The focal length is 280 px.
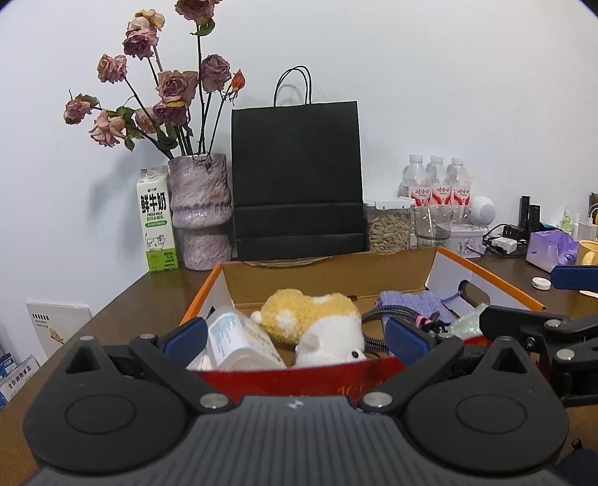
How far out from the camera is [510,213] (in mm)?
659

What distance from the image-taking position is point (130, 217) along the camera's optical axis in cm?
65.5

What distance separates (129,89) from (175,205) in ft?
1.297

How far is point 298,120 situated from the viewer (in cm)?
50.5

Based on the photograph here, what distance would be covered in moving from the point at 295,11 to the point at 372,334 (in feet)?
2.424

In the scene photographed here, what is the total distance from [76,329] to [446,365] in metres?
1.100

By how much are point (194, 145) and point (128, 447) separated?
23.90 inches

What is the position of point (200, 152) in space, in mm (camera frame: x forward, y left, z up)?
(506, 189, 192)

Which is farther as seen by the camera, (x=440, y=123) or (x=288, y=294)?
(x=440, y=123)

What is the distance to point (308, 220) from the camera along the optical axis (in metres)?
0.547

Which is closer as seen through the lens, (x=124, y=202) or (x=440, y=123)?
(x=440, y=123)

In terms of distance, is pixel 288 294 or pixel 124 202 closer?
pixel 288 294

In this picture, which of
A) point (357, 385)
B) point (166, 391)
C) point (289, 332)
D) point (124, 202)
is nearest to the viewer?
point (166, 391)

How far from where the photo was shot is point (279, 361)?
0.215 m

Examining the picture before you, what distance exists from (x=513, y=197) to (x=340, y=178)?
23.04 inches

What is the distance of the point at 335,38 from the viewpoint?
54.0 cm

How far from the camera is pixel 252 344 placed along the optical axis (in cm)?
20.8

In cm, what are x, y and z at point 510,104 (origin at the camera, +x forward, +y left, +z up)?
(56.6, -64.2, 43.9)

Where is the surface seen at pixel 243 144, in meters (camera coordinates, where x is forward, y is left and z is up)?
(0.515, 0.105, 0.207)

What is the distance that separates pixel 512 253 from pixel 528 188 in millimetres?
294

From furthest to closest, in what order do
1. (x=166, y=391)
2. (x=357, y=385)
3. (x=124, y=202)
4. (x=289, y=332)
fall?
(x=124, y=202)
(x=289, y=332)
(x=357, y=385)
(x=166, y=391)

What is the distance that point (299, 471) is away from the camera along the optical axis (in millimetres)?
38

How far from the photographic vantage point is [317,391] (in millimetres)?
169
